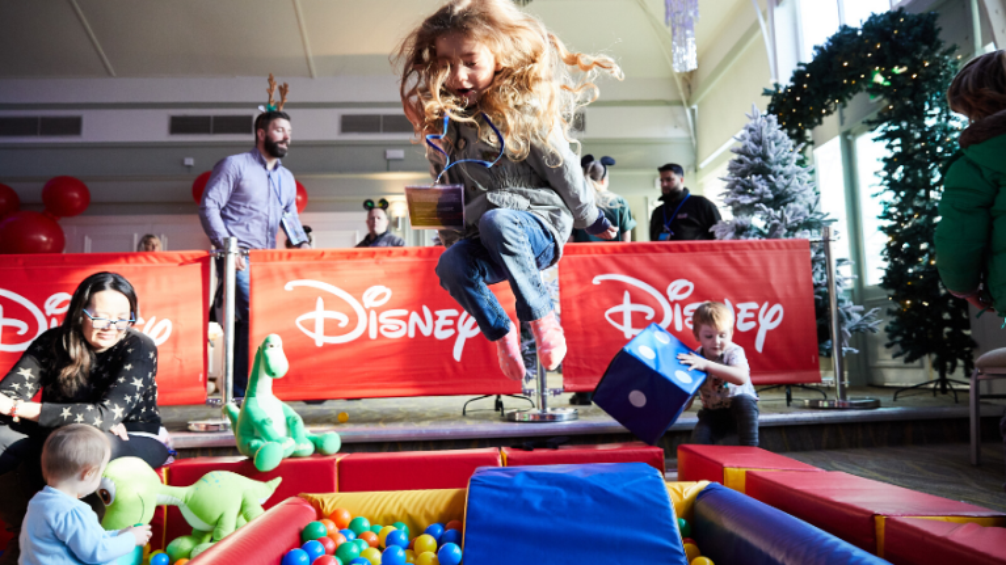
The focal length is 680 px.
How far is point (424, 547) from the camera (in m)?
2.150
